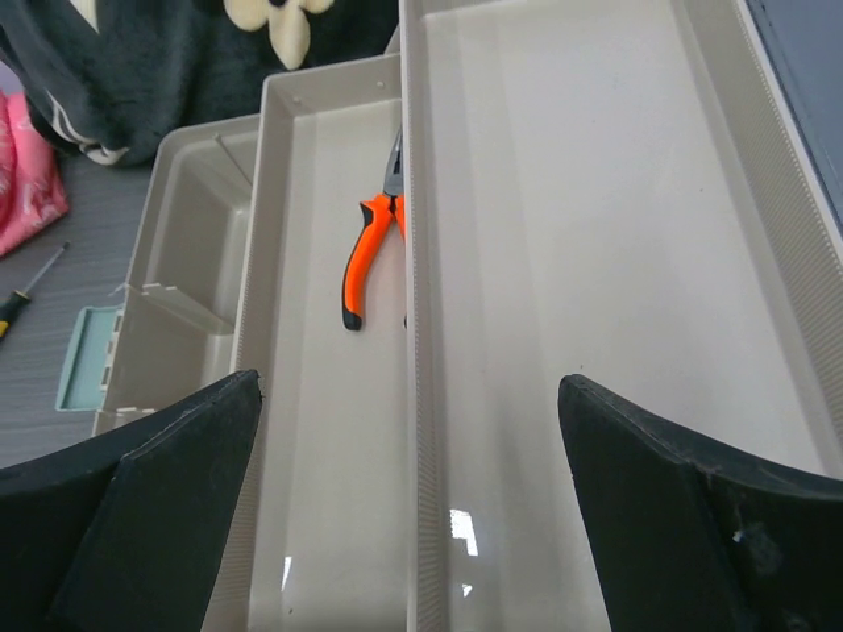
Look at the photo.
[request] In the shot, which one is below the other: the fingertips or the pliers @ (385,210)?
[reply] the fingertips
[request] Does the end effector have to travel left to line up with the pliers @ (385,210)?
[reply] yes
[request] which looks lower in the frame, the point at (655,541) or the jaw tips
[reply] the point at (655,541)
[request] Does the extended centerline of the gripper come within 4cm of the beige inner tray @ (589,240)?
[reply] no
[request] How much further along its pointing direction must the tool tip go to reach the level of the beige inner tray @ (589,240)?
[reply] 11.2cm
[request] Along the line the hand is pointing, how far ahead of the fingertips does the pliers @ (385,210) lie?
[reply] 19.7cm
